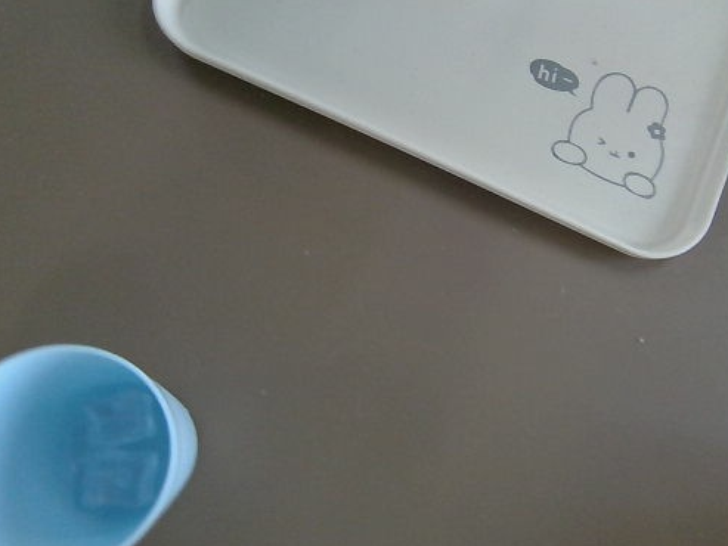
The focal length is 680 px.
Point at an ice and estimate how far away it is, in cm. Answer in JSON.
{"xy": [118, 478], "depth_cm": 28.6}
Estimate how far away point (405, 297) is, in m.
0.334
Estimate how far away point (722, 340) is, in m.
0.351
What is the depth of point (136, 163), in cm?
33.1
